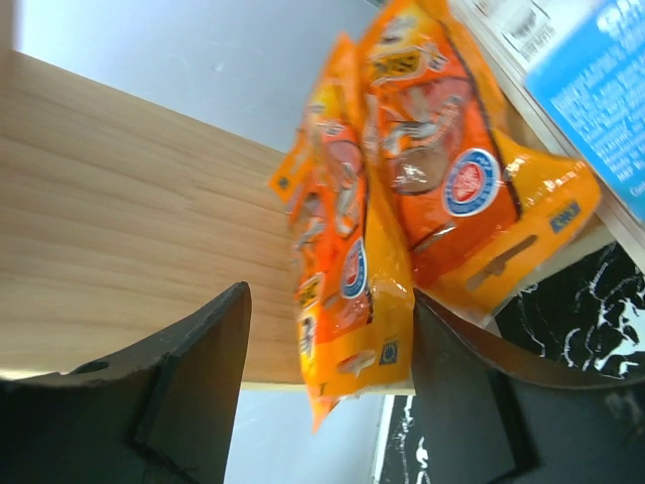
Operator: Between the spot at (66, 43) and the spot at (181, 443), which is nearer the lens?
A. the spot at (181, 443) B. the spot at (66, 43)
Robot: A. the spot at (181, 443)
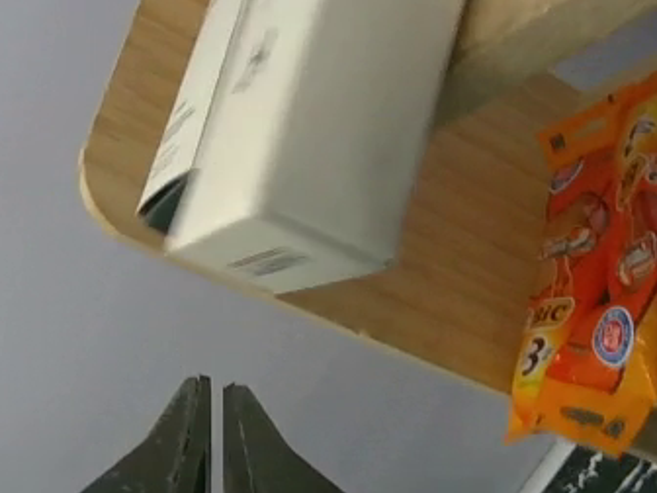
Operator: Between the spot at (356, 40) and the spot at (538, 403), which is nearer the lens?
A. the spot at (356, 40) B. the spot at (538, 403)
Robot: A. the spot at (356, 40)
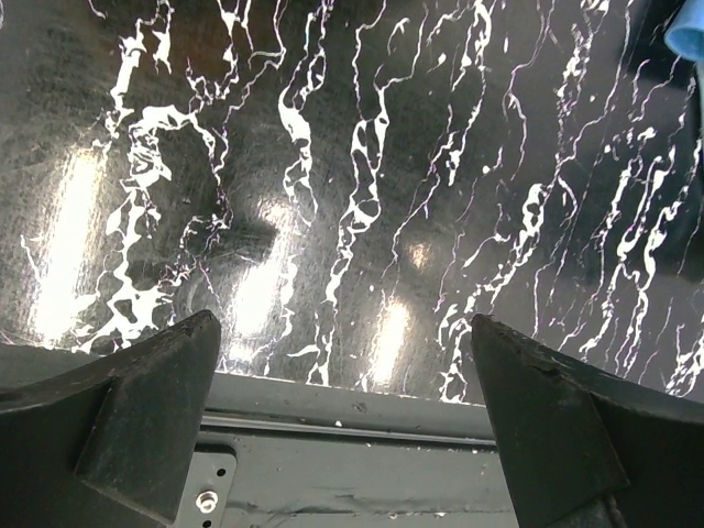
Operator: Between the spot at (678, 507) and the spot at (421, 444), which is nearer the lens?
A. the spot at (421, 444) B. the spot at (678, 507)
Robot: B. the spot at (678, 507)
